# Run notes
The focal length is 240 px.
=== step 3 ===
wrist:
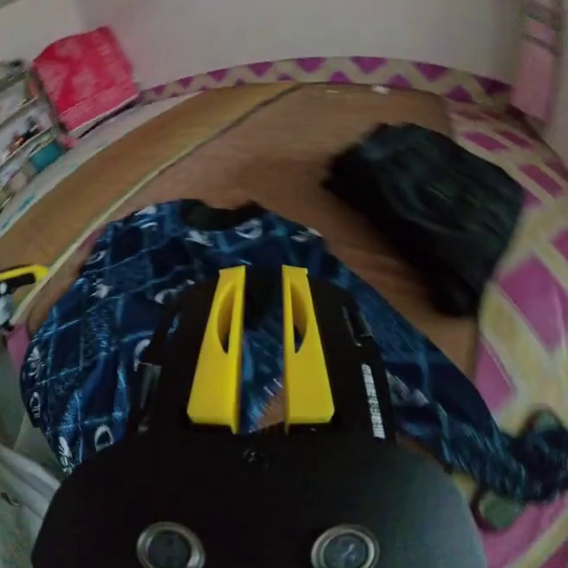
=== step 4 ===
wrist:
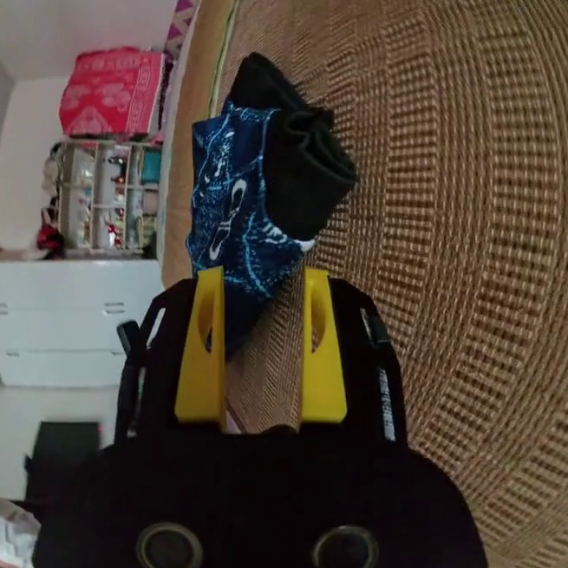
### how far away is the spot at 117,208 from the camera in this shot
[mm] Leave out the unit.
2069

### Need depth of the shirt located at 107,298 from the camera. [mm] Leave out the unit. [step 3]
397

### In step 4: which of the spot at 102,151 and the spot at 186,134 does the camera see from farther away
spot at 102,151

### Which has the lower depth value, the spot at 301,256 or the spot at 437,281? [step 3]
spot at 437,281

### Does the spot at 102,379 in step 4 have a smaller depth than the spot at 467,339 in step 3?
No.

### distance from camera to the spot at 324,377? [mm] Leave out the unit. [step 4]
71

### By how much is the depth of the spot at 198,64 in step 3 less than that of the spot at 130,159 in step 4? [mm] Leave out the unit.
573

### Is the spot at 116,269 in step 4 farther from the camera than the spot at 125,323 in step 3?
Yes.

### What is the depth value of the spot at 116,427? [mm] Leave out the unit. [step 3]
274

